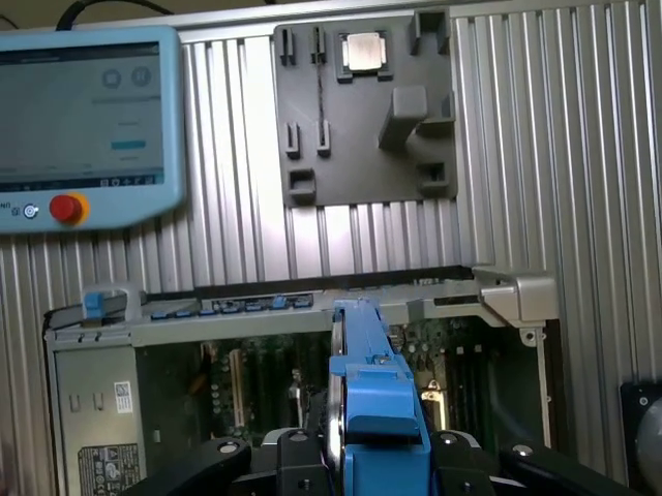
(1) From this vantage point, how far off is the spot at (115, 160)? Answer in centimeters.
Solution: Its depth is about 45.7 centimeters.
(2) What distance separates the spot at (533, 301) from the camera? Answer in centimeters.
Solution: 31.7 centimeters, roughly.
(3) Next, the distance between the spot at (22, 281) and the spot at (533, 301). Answer in centimeters.
Solution: Close to 57.6 centimeters.
(4) If I'm looking through this camera, how far away is the spot at (512, 221)? Answer in centimeters.
Solution: That's 48.4 centimeters.
(5) distance camera the spot at (408, 92)
Answer in centimeters.
Solution: Approximately 34.3 centimeters.
(6) Report the depth value at the spot at (22, 281). Answer in centimeters.
Solution: I'd estimate 50.4 centimeters.
(7) distance the spot at (512, 221) and the spot at (408, 92)
Answer in centimeters.
Solution: Roughly 22.9 centimeters in a straight line.
(8) Estimate the distance between the camera and the spot at (127, 172). Answer in centimeters.
Solution: I'd estimate 45.7 centimeters.
